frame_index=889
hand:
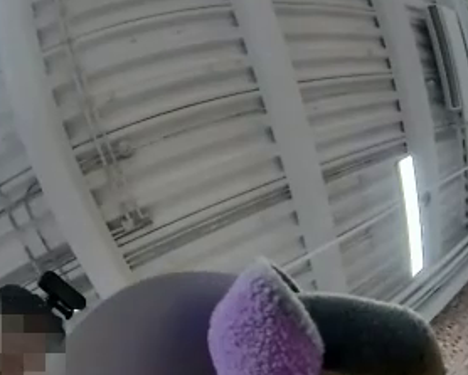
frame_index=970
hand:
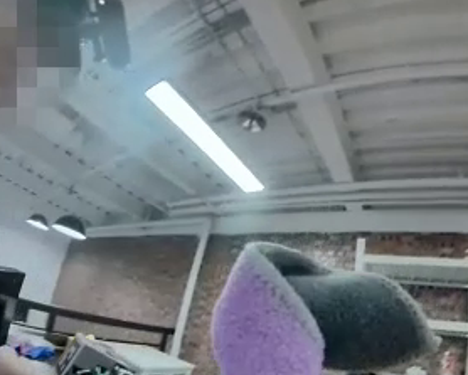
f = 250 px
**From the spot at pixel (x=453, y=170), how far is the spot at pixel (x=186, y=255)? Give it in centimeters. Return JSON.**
{"result_cm": 349}

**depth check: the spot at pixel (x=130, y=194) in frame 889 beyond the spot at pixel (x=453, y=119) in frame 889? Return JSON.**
{"result": false}

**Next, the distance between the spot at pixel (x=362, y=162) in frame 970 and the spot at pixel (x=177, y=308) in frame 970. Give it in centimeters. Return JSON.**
{"result_cm": 291}

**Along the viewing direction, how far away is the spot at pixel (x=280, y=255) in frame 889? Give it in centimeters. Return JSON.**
{"result_cm": 215}

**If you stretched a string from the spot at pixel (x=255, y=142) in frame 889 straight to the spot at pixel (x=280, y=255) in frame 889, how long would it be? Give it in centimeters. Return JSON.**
{"result_cm": 99}

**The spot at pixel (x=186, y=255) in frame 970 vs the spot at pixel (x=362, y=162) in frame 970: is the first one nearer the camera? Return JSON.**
{"result": false}

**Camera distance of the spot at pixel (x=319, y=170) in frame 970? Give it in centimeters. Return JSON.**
{"result_cm": 272}

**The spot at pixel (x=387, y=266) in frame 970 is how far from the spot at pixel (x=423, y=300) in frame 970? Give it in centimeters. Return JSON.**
{"result_cm": 62}

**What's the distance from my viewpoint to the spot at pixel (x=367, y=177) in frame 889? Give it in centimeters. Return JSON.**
{"result_cm": 243}

